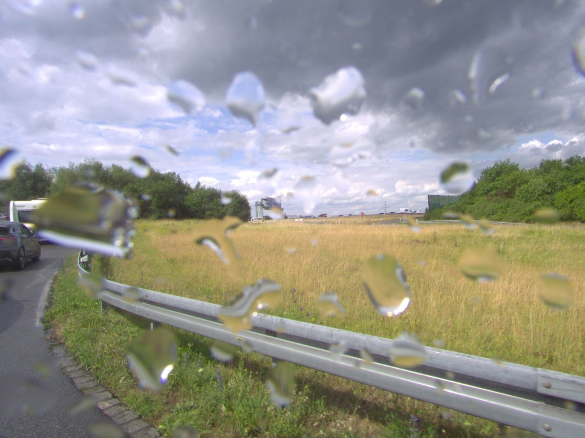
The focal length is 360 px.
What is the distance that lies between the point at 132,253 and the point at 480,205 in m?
61.4

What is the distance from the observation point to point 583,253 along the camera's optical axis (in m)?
19.1

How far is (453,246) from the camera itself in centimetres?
2135

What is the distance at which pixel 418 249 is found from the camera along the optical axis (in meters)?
19.9

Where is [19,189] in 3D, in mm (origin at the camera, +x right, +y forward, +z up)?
(-47236, 65048, 4925)

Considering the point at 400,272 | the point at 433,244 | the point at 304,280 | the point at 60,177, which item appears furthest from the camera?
the point at 60,177

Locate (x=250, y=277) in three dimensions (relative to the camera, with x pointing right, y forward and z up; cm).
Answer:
(-107, 938, -148)

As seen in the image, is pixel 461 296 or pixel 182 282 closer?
pixel 461 296

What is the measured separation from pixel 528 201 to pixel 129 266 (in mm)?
58147

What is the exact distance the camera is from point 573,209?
4493 cm

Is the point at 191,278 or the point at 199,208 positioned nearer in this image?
the point at 191,278

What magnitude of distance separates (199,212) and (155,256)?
61.0 meters

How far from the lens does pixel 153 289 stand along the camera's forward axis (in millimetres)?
8108

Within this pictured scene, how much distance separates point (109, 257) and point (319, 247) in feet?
32.6

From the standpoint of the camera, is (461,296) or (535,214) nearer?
(461,296)

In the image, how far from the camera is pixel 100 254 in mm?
15265

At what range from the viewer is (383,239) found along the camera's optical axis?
2400 centimetres

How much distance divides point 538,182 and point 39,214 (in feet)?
200

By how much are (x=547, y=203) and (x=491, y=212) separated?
774 cm

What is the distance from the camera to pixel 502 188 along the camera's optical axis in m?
59.7

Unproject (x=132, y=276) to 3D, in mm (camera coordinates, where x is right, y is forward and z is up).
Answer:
(-4339, 10030, -1523)

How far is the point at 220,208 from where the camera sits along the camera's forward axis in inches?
3086

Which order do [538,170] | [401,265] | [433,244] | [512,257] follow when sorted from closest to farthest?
[401,265] < [512,257] < [433,244] < [538,170]
